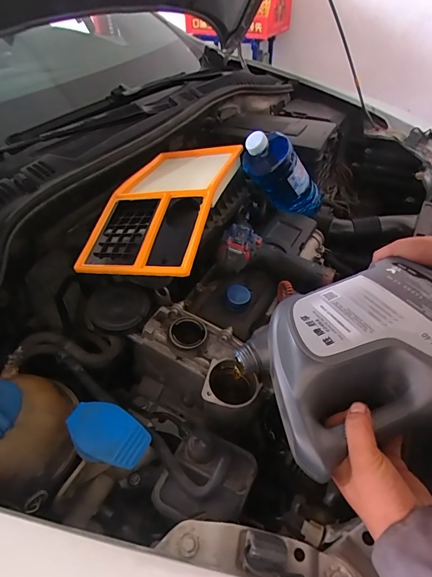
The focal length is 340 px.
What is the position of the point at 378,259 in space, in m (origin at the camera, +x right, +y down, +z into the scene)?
(0.244, -0.043, 0.513)

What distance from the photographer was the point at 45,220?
0.61 metres

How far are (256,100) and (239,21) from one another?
0.34 m

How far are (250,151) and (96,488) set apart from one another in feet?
1.96

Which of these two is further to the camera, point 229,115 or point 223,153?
point 229,115

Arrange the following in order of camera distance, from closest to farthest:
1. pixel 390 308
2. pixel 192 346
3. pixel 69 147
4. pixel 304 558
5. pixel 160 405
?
pixel 304 558, pixel 390 308, pixel 192 346, pixel 160 405, pixel 69 147

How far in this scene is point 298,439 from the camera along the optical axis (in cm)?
34.4

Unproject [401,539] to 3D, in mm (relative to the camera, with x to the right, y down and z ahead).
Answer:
(149, 202, 274)

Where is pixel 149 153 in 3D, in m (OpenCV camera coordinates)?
(-0.141, -0.284, 0.719)

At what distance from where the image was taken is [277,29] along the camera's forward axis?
2.12 meters

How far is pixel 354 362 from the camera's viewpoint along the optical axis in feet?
1.21

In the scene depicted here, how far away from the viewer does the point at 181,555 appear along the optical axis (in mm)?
297

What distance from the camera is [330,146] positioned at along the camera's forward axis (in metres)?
0.93

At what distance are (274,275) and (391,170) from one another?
2.572 feet

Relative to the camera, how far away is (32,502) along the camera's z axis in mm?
329

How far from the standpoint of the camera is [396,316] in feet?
1.30

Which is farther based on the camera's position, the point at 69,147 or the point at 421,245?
the point at 69,147

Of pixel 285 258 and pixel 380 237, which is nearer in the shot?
pixel 285 258

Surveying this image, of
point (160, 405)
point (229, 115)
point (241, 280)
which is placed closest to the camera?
point (160, 405)

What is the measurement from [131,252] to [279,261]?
0.25 metres

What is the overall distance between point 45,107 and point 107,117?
20.0 cm

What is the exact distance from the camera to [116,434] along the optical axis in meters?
0.38

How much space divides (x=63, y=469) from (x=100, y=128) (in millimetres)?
632
